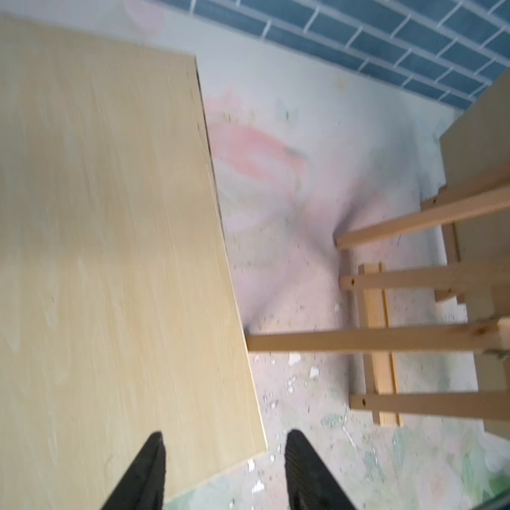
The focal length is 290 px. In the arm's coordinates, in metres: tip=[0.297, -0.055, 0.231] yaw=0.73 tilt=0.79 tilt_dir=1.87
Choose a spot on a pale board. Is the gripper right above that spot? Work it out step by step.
Pale board: pixel (66, 333)
Where the gripper would land: (141, 374)
Error right in the picture ≈ -0.072 m
Error up in the picture ≈ 0.036 m
Picture right, in the arm's axes = (cos(yaw), sin(yaw)) = (cos(0.73), sin(0.73)) = (0.745, 0.667)
Picture up, in the arm's axes = (-sin(yaw), cos(yaw)) = (-0.667, 0.745)
Move = error right × picture right + error up × picture up = -0.072 × (0.745, 0.667) + 0.036 × (-0.667, 0.745) = (-0.078, -0.021) m
Goal = tip + move = (0.297, -0.055) + (-0.078, -0.021) = (0.219, -0.076) m
Length of the move = √((-0.078)² + (-0.021)²) = 0.081 m
Lined up (within 0.02 m)? 0.081 ≥ 0.02, so no
